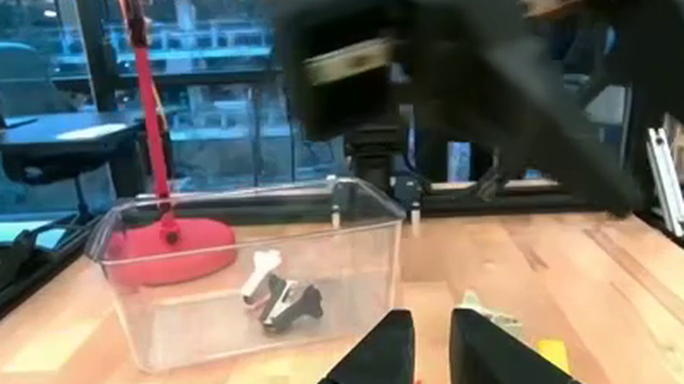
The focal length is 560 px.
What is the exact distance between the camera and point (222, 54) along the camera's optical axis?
3.46 m

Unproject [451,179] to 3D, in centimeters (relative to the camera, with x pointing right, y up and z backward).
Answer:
(23.2, 2.6, -116.4)

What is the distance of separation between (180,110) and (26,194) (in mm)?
1021

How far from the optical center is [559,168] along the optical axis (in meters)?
0.17

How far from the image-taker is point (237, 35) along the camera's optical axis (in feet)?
11.27

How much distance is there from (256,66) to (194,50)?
14.94 inches

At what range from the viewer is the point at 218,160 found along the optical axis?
3.55 m

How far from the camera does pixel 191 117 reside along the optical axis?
3.52m

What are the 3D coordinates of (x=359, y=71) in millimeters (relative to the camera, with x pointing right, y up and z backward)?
(6, 38, -180)

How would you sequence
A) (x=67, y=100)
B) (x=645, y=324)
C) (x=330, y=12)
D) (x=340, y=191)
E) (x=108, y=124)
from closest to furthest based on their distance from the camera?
(x=330, y=12)
(x=645, y=324)
(x=340, y=191)
(x=108, y=124)
(x=67, y=100)

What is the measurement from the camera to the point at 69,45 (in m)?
3.40

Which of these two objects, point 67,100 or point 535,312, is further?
point 67,100

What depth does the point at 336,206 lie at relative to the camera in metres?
0.63

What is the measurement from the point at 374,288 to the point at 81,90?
3437mm

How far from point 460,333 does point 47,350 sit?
47.5 cm

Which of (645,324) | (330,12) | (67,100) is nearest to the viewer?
(330,12)

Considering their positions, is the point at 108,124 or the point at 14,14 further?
the point at 14,14

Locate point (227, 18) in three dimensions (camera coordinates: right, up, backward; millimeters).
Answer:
(-672, 1022, -3418)

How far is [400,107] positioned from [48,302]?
0.49 meters

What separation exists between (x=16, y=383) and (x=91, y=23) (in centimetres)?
324.7

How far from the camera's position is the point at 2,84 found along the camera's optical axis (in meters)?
2.93

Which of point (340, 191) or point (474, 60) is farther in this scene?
point (340, 191)

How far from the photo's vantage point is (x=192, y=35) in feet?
11.33
